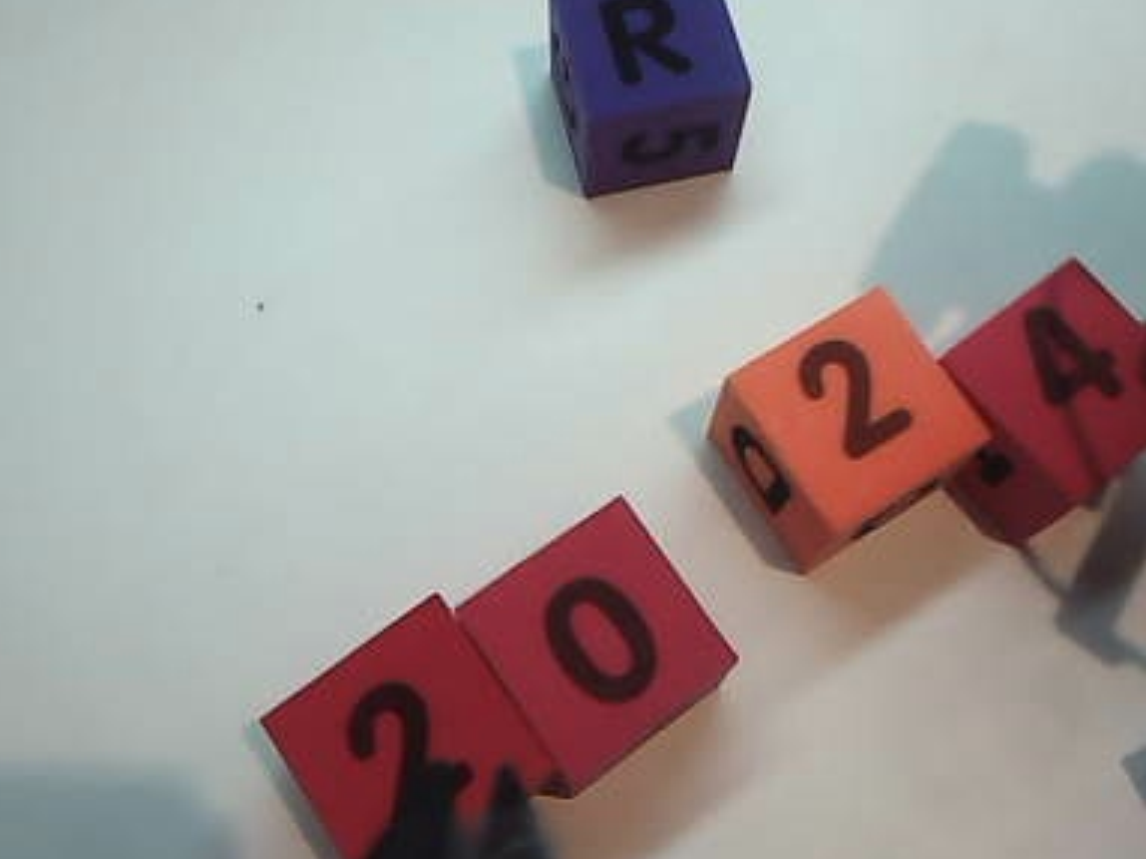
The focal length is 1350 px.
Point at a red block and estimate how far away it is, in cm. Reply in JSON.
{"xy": [605, 647], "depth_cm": 33.0}
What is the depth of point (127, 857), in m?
0.355
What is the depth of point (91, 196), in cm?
43.0
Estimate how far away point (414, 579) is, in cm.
38.5
